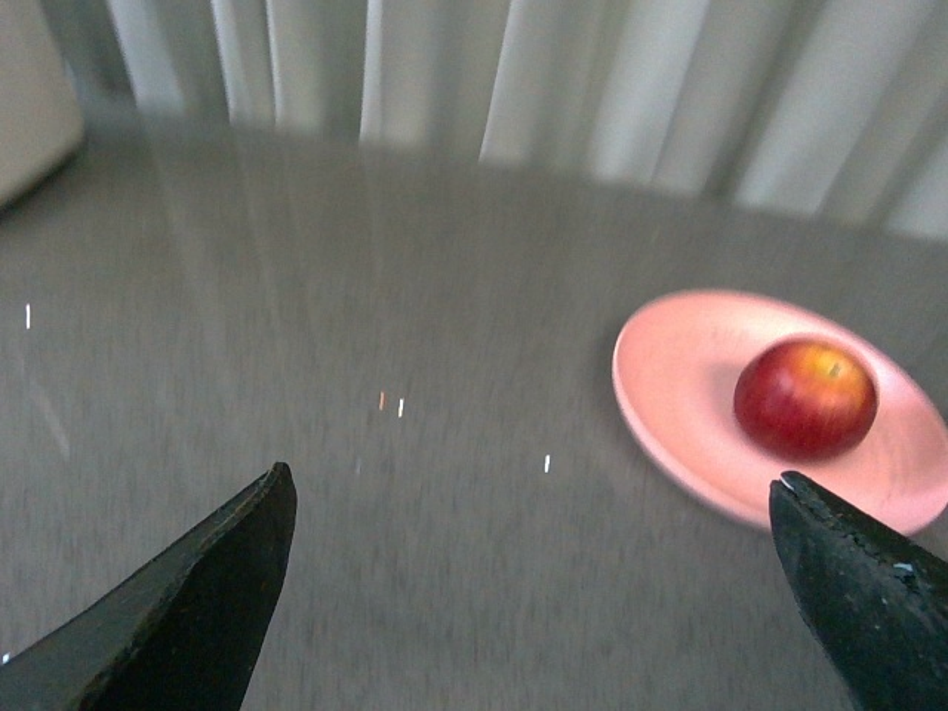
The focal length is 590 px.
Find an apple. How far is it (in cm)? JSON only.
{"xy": [805, 396], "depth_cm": 35.2}
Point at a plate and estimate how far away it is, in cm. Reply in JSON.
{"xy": [686, 347], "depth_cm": 46.7}
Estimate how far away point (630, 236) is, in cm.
60.5
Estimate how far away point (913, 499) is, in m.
0.36
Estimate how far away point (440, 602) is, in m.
0.30
